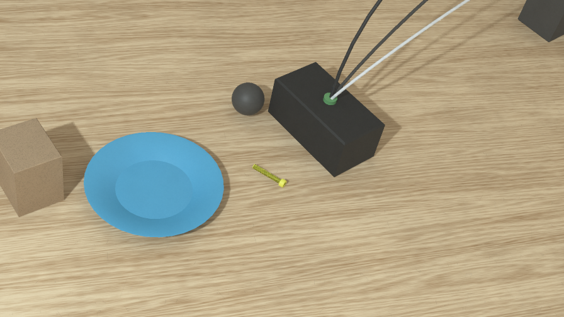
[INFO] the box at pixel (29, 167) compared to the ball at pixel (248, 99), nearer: The box.
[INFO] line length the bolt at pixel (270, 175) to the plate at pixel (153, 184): 131 millimetres.
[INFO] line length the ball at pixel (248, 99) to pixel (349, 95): 119 millimetres.
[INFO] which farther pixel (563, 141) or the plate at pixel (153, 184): Pixel (563, 141).
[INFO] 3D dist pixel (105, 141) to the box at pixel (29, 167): 142 millimetres.
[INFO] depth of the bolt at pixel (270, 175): 911 millimetres.
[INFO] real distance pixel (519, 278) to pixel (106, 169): 464 millimetres.
